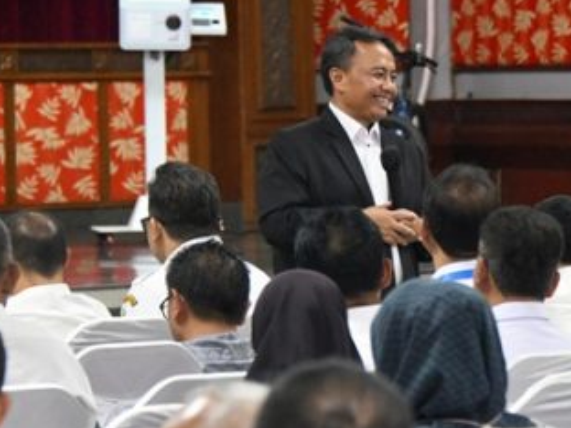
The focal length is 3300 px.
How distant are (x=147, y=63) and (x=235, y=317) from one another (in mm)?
9466

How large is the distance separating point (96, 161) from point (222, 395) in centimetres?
1469

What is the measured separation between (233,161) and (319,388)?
1508 centimetres

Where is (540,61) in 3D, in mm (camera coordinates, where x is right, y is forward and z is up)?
(1558, 20141, 933)

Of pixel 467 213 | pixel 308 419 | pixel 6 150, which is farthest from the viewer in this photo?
pixel 6 150

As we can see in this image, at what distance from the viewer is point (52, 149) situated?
60.4ft

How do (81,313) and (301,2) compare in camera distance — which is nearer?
(81,313)

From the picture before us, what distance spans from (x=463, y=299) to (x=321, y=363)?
2391mm

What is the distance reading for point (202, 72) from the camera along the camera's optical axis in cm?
1865

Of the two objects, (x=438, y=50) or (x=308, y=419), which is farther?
(x=438, y=50)

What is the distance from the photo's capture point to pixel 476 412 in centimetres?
599

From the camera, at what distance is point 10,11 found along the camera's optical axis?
18678 millimetres

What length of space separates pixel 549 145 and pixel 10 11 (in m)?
3.54

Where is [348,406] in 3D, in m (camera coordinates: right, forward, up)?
(0.06, 3.30, -0.19)

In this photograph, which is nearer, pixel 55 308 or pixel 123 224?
pixel 55 308

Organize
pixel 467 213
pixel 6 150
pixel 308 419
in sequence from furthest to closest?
1. pixel 6 150
2. pixel 467 213
3. pixel 308 419

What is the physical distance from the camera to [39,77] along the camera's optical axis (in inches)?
723

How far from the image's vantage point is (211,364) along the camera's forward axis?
279 inches

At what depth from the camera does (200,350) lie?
7091 millimetres

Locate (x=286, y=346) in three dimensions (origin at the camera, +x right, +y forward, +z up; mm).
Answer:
(2, 6438, -258)

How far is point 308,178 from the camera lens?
9369 millimetres

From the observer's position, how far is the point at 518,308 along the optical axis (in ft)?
23.3

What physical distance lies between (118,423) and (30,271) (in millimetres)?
2829
